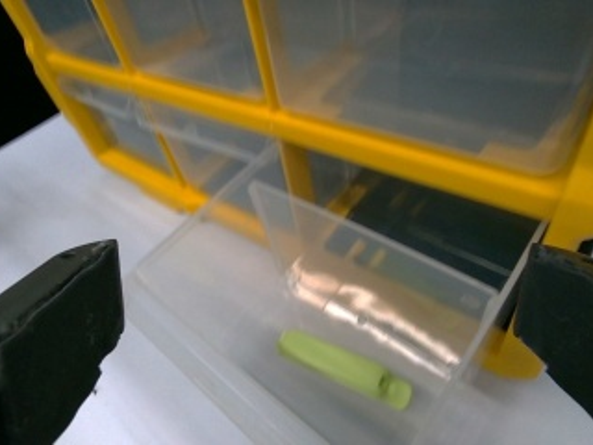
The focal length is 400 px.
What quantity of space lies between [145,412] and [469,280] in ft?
0.618

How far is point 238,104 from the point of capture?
0.654 ft

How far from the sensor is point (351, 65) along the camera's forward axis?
14.5 cm

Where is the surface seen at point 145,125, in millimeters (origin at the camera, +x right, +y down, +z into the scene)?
(-99, -64, 259)

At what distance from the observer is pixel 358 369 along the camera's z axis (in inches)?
7.34

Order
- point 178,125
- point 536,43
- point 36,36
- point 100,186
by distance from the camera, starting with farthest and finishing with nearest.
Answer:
point 100,186 > point 36,36 > point 178,125 > point 536,43

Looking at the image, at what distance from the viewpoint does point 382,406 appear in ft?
0.662

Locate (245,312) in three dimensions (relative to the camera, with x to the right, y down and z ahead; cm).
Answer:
(-3.3, 5.7, 25.4)

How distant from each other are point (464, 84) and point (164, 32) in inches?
5.91

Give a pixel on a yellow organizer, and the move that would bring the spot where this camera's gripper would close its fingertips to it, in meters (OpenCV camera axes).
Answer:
[403, 158], offset (0.036, -0.033, 0.040)

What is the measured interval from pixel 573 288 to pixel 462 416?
0.146m

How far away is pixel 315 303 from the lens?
0.250 m

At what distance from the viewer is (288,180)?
0.693 ft

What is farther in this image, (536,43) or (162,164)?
(162,164)

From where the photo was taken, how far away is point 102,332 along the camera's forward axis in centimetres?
7.9

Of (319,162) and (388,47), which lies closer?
(388,47)

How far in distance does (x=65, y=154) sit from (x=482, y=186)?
0.437 metres

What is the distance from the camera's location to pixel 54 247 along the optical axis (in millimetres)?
331
